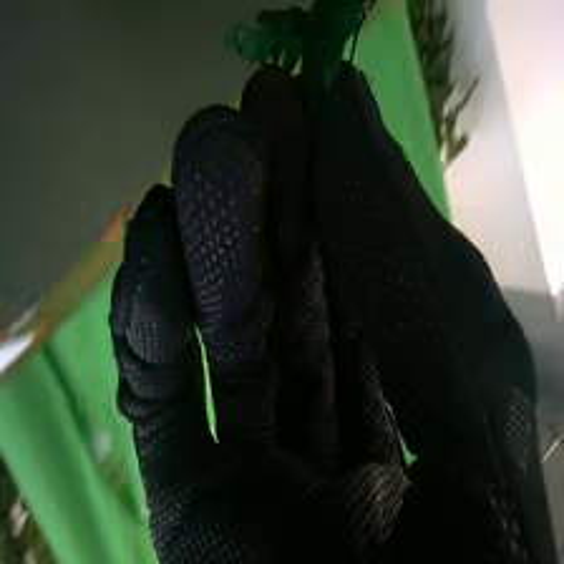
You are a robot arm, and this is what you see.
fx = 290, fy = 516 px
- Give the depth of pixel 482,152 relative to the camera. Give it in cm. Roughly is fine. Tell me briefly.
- Pixel 482,152 sits about 243 cm away.
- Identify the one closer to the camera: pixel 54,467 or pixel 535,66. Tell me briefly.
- The closer one is pixel 54,467.
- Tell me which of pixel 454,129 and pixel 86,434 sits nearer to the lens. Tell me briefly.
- Pixel 86,434 is nearer.
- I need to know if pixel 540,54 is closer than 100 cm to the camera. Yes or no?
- No
